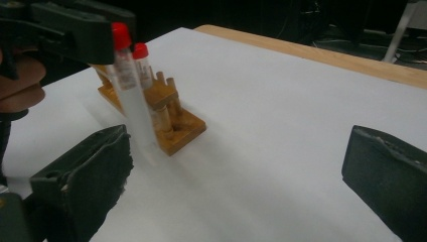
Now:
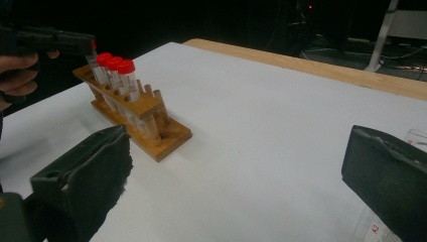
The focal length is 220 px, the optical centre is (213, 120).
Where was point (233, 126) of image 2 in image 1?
[250, 120]
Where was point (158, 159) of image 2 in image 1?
[170, 153]
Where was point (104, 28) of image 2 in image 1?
hidden
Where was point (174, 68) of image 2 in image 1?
[185, 55]
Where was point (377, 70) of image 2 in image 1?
[392, 63]
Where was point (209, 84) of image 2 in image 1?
[224, 73]
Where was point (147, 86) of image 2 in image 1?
[159, 73]
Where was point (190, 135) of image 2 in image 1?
[205, 128]
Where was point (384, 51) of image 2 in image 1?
[401, 44]
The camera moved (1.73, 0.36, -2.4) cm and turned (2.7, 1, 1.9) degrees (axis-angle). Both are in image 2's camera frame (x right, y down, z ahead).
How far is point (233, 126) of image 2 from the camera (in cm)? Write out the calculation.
In image 1: (250, 120)
Lens distortion: small
Without the rotation = (250, 120) rotated by (-2.7, -1, -1.9) degrees = (246, 129)
Shift in x = 246 - 233 = 13 px
Pixels from centre = 246 - 213 = 33 px
Depth = (focal length * move right - pixels from centre * move ahead) / shift = (220 * 1.73 - 33 * (-2.4)) / 13 = (380.6 - (-79.2)) / 13 = 459.8 / 13 = 35.4 cm
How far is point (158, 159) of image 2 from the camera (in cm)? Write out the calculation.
In image 1: (170, 153)
Lens distortion: small
Without the rotation = (170, 153) rotated by (-2.7, -1, -1.9) degrees = (167, 165)
Shift in x = 167 - 158 = 9 px, too small to triangulate
Depth ~ 30.6 cm
